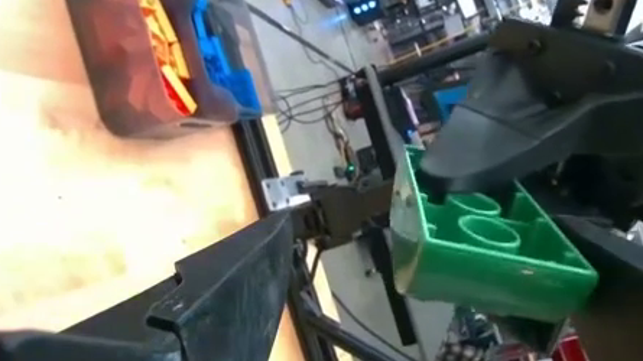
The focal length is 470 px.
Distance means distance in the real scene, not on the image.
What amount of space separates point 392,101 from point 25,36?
974 millimetres

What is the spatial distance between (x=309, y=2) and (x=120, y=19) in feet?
14.73

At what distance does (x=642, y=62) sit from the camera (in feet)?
0.41

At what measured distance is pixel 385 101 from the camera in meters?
1.26

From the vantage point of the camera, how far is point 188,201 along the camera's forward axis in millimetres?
586

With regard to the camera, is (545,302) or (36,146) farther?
(36,146)

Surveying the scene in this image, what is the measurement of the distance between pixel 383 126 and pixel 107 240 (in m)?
0.88

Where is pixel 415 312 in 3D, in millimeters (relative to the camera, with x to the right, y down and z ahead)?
(246, 343, 1211)

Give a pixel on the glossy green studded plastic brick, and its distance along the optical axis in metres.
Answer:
(489, 243), 0.086 metres

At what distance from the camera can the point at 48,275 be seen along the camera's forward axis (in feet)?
1.29

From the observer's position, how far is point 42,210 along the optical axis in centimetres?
40.6

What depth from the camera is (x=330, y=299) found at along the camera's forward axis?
33.65 inches

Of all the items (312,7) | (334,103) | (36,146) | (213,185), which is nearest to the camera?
(36,146)

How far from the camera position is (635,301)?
0.232ft

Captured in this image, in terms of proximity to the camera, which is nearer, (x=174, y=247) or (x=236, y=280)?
(x=236, y=280)

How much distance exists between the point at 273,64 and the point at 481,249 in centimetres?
331.6

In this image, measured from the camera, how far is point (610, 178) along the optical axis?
0.16 m

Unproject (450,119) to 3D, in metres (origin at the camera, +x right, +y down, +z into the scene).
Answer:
(0.038, -0.018, 0.135)
